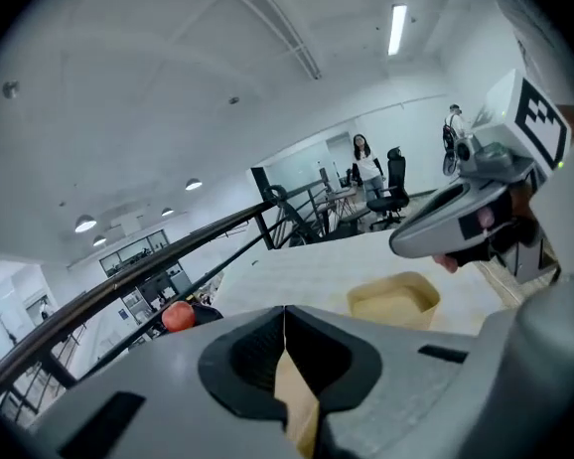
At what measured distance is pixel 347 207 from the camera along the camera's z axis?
281.2cm

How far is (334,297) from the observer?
0.346m

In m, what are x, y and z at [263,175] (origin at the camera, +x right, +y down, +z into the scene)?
(-0.706, -1.665, 4.426)

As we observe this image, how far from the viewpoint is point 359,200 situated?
2.918 metres

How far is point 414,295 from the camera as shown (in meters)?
0.239

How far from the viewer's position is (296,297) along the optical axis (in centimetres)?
39.5

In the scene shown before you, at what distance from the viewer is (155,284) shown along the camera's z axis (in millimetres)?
4530

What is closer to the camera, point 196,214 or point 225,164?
point 225,164

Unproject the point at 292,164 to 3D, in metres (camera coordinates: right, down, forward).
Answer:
(0.172, -1.955, 4.314)

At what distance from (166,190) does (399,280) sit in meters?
5.812

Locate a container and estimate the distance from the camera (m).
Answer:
(393,301), 0.253 m

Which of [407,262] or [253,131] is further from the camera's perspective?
[253,131]

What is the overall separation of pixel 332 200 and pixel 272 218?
199.3 cm

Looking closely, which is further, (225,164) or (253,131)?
(225,164)

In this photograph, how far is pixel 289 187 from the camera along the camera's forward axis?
4.507m

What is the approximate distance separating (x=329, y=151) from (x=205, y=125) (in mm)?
3252

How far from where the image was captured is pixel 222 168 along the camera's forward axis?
401.6 centimetres

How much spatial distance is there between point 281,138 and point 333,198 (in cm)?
230.1
